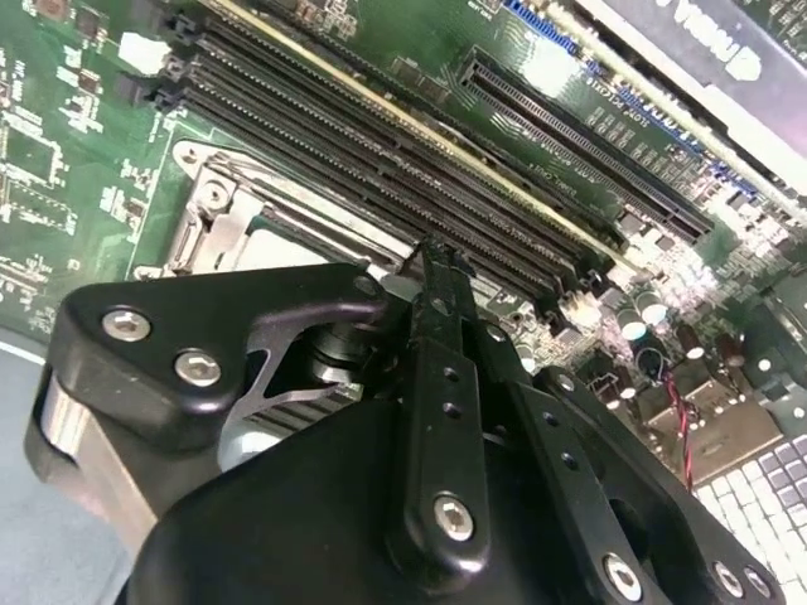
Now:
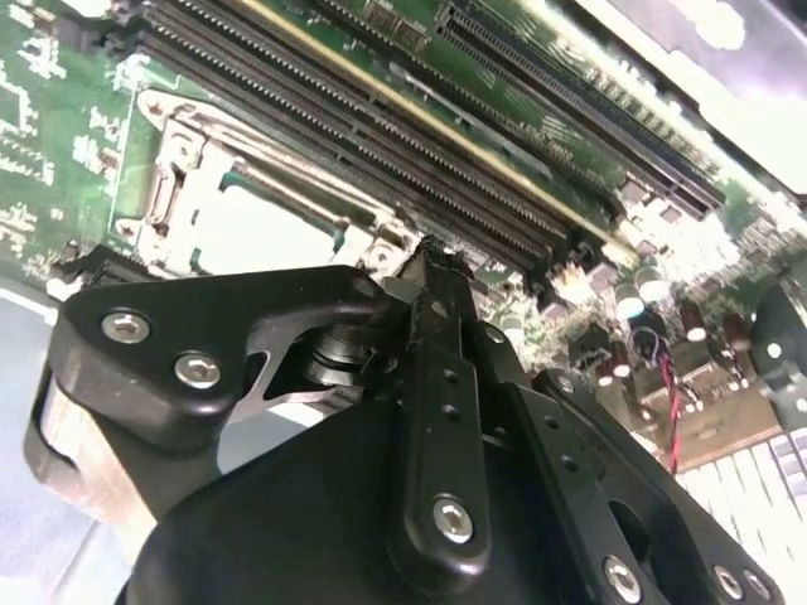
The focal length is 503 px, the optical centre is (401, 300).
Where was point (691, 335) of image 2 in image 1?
[691, 354]
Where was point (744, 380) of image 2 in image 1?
[741, 394]
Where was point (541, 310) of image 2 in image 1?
[555, 335]
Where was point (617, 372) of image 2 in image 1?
[623, 395]
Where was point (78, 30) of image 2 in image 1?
[134, 86]
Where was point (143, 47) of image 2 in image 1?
[185, 101]
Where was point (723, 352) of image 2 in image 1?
[718, 370]
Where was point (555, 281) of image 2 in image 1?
[566, 307]
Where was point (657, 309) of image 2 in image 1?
[655, 332]
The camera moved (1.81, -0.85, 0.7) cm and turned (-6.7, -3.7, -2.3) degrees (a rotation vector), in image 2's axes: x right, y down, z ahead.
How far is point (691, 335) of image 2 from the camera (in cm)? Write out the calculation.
Match in image 1: (691, 354)
Lens distortion: small
Corrected for the turn = (691, 354) rotated by (6.7, 3.7, 2.3) degrees = (732, 309)
Parallax in x = 732 - 691 = 41 px
Pixels from centre = 732 - 401 = 331 px
Depth = (focal length * move right - pixels from centre * move ahead) / parallax = (503 * 1.81 - 331 * 0.7) / 41 = (910.43 - 231.7) / 41 = 678.73 / 41 = 16.6 cm
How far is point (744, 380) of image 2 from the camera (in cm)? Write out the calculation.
Match in image 1: (741, 394)
Lens distortion: small
Corrected for the turn = (741, 394) rotated by (6.7, 3.7, 2.3) degrees = (781, 352)
Parallax in x = 781 - 744 = 37 px
Pixels from centre = 781 - 401 = 380 px
Depth = (focal length * move right - pixels from centre * move ahead) / parallax = (503 * 1.81 - 380 * 0.7) / 37 = (910.43 - 266) / 37 = 644.43 / 37 = 17.4 cm
